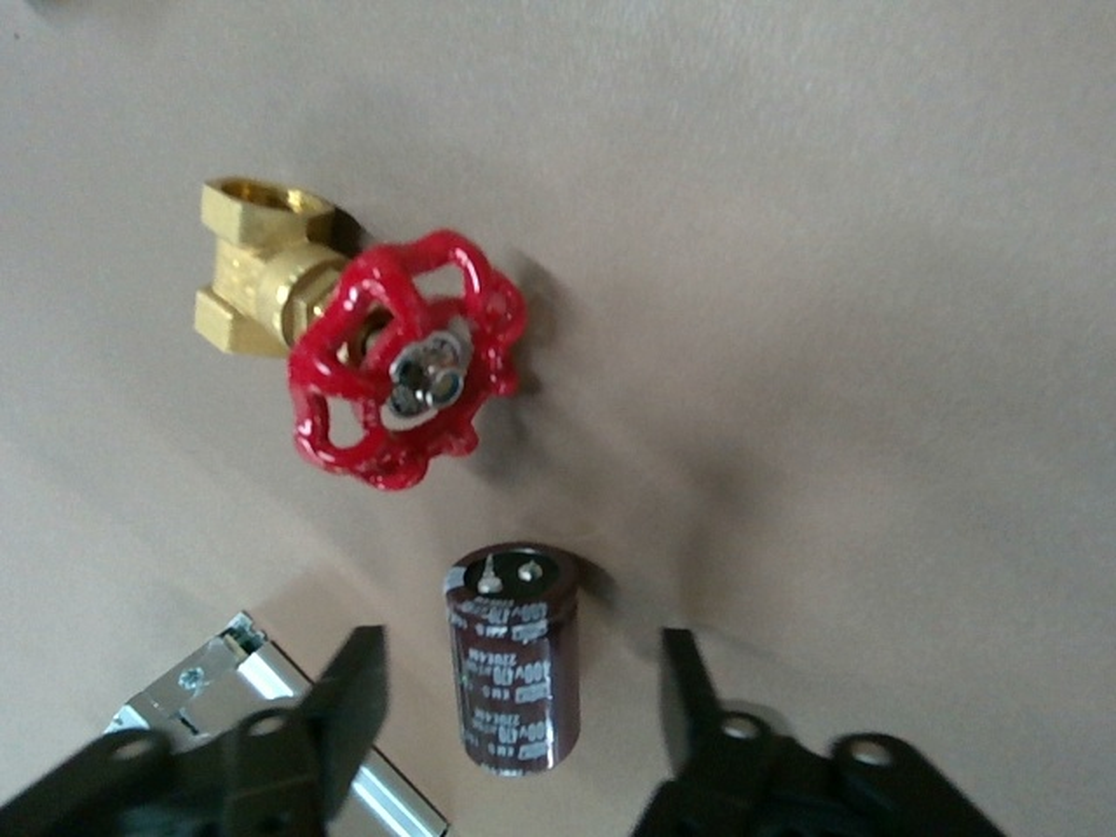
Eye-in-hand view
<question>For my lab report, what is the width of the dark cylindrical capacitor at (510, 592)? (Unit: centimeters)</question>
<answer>around 2.7 cm</answer>
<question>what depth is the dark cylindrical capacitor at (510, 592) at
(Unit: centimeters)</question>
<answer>around 14.6 cm</answer>
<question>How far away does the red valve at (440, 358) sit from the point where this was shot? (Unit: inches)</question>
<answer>around 4.7 in</answer>
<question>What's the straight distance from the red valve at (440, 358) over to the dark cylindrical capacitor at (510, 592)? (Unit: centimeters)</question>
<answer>around 5.5 cm</answer>
